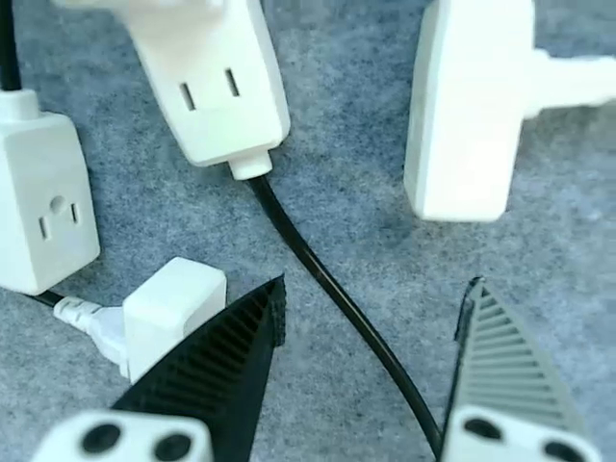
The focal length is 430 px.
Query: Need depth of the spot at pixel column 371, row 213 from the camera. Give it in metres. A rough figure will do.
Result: 0.13 metres
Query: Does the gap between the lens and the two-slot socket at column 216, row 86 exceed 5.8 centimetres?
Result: Yes
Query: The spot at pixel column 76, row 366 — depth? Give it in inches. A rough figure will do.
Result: 7 inches
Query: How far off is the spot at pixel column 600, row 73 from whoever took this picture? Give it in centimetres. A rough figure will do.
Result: 9 centimetres
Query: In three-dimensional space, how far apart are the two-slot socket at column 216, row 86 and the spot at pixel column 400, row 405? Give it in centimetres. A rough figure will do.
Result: 13 centimetres
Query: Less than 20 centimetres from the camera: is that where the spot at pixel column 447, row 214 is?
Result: Yes
